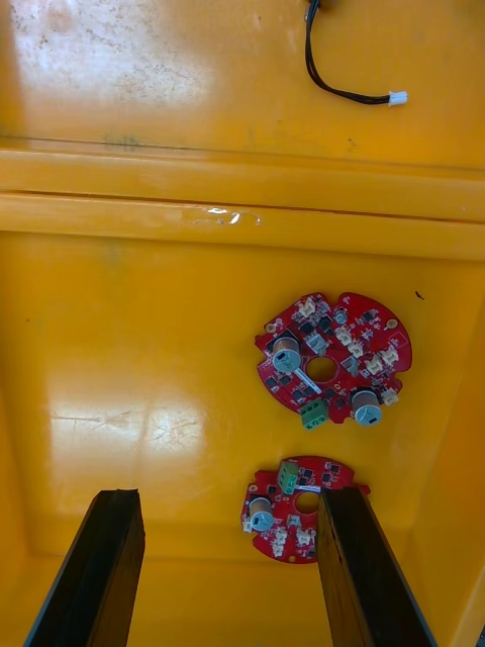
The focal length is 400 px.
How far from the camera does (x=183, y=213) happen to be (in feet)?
0.512

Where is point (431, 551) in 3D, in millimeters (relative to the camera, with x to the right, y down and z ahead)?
(144, 172, 284)

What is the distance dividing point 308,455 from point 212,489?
0.248ft

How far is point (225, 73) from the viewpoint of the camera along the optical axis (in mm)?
195

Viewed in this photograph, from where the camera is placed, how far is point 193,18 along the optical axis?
0.613 ft

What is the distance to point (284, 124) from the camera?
0.203 metres

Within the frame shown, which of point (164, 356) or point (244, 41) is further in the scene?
point (164, 356)

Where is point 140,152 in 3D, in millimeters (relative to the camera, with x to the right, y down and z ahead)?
(-48, -84, 206)

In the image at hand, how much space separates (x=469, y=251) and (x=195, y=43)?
0.159m

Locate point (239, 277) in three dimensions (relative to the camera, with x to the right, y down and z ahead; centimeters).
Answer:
(0.4, -2.1, 23.2)

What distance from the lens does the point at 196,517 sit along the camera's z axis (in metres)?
0.303

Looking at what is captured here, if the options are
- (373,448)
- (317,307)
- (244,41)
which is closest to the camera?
(244,41)

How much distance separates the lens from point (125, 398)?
0.263 metres

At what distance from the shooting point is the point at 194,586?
305 mm

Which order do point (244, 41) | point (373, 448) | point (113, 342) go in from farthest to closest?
point (373, 448) → point (113, 342) → point (244, 41)

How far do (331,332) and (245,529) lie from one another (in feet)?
0.519

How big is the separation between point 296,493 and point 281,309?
0.463 feet

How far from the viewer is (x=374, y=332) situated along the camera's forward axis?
0.755 feet

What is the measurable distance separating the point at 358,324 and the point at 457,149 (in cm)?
10.6

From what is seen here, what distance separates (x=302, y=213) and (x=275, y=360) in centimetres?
9.7

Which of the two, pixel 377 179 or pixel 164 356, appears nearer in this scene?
pixel 377 179

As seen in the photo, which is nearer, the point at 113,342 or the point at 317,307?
the point at 317,307

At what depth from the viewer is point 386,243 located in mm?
161
